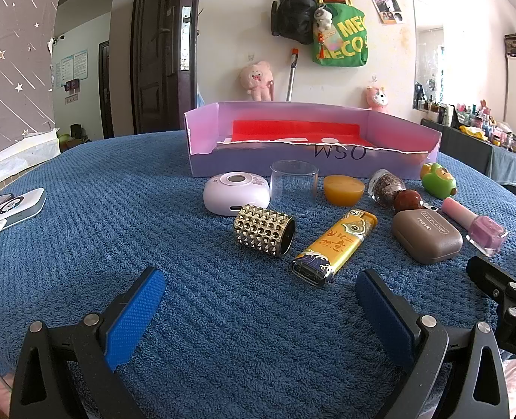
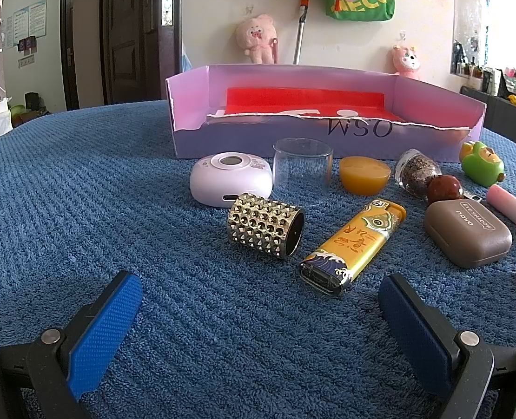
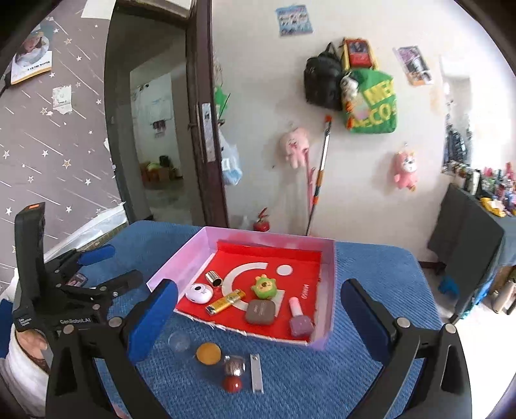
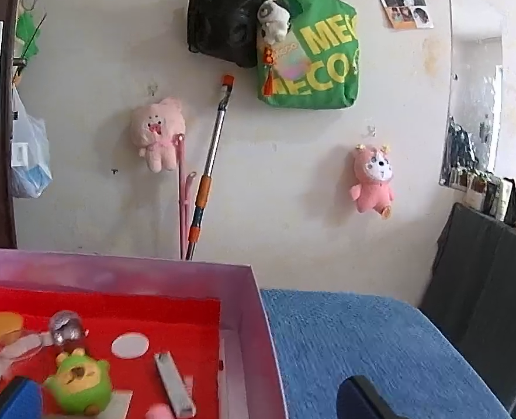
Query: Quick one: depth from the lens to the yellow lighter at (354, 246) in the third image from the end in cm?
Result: 12.5
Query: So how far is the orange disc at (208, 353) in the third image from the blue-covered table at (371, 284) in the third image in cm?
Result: 33.8
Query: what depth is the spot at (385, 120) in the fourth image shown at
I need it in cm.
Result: 123.0
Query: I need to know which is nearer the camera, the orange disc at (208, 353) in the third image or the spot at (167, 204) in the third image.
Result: orange disc at (208, 353) in the third image
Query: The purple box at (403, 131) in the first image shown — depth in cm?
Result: 30.5
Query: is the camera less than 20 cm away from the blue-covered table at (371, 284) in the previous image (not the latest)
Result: no
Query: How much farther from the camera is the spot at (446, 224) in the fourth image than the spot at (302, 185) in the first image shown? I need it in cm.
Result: 116.7
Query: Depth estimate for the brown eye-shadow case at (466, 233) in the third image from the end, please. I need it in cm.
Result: 11.8
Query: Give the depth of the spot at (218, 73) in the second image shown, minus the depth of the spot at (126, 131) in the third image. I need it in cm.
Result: -137.8
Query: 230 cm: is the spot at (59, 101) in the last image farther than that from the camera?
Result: no
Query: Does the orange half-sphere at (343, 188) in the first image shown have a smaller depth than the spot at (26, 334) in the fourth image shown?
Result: yes
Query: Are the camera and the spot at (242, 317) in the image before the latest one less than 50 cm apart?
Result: yes
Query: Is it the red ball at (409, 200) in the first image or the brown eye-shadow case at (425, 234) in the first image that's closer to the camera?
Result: brown eye-shadow case
